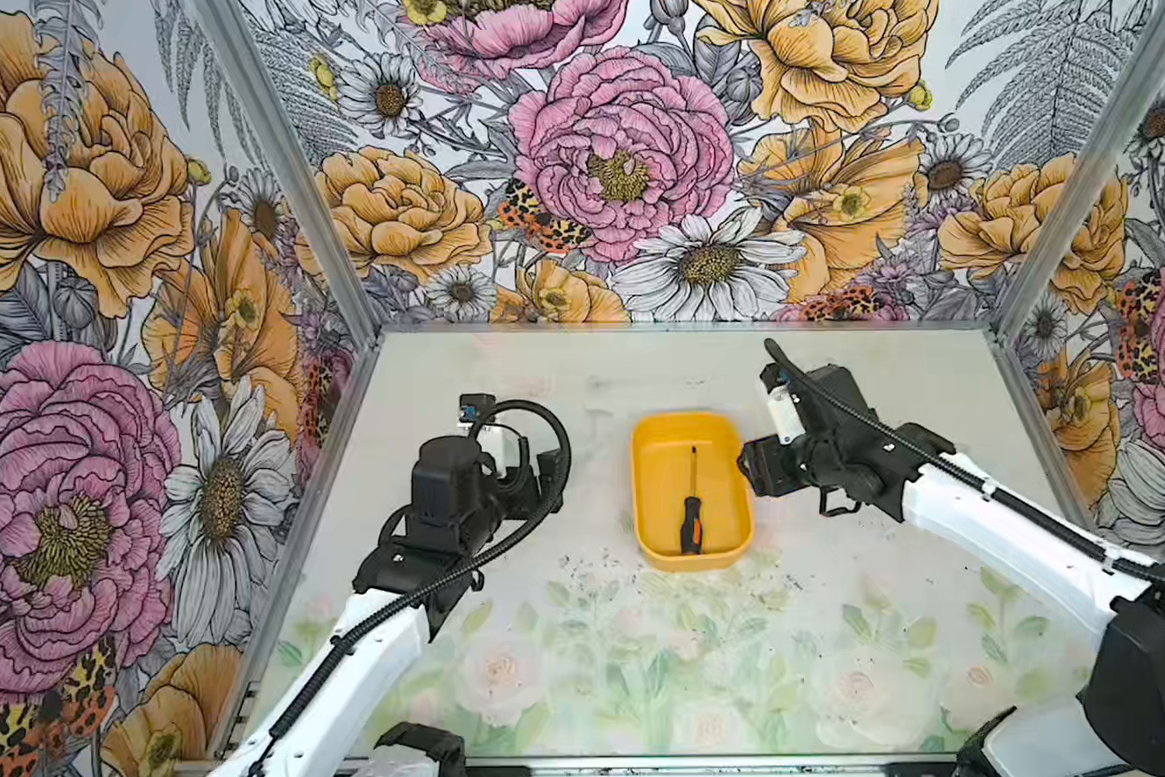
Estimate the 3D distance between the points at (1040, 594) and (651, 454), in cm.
63.2
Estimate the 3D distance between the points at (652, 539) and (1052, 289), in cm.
80.6
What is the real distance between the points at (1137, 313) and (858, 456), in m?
0.614
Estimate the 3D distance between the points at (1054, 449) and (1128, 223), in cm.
37.9
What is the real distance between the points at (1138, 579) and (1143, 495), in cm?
60.3
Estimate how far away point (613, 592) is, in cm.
91.8
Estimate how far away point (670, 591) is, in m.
0.918
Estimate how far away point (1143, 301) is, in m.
0.936
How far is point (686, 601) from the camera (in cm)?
90.9
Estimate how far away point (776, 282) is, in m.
1.214
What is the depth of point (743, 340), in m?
1.235
